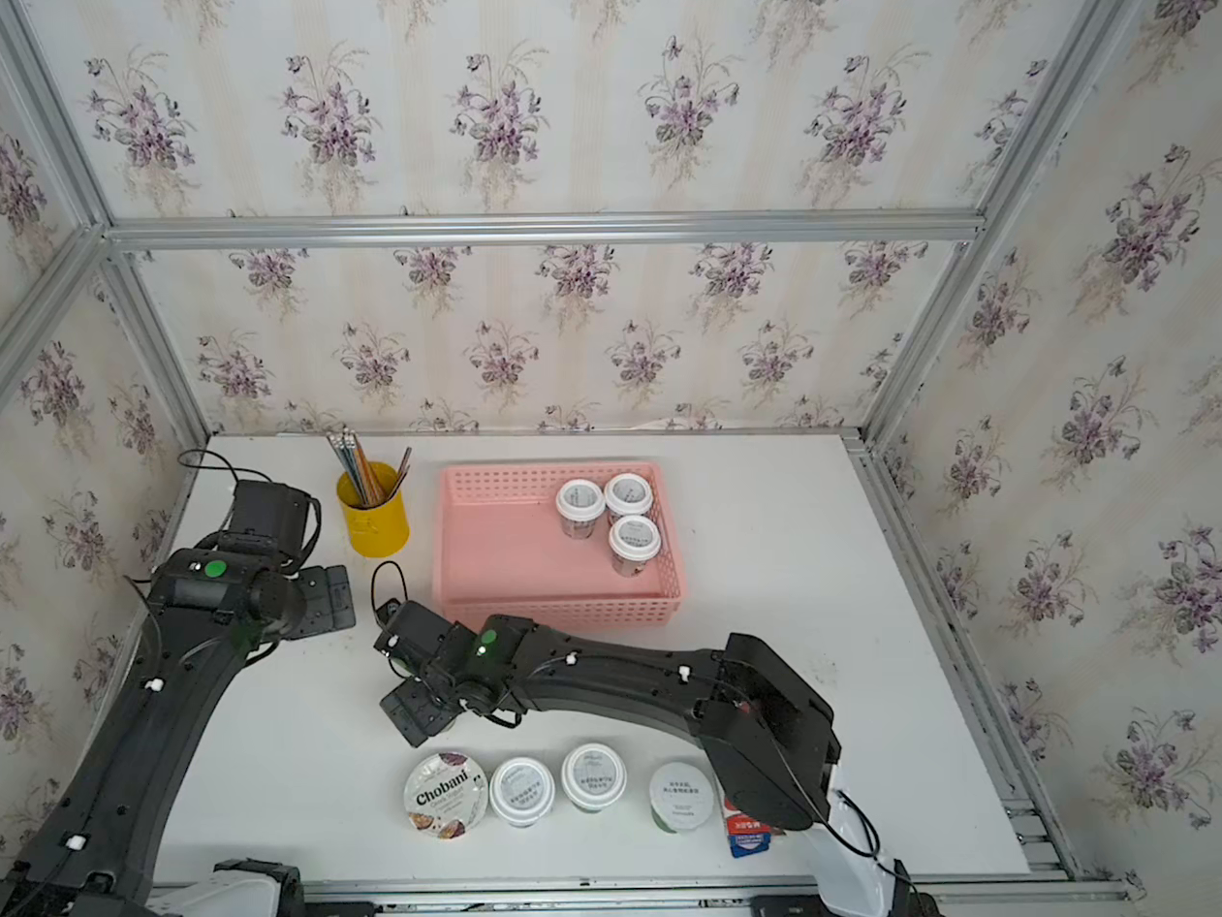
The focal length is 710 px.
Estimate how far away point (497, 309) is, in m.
1.099
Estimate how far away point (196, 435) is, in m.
1.223
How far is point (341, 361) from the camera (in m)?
1.156
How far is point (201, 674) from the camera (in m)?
0.476
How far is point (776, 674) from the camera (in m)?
0.530
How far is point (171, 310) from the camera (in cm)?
107.2
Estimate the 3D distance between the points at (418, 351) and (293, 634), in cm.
59.1
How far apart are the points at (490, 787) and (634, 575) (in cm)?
38.1
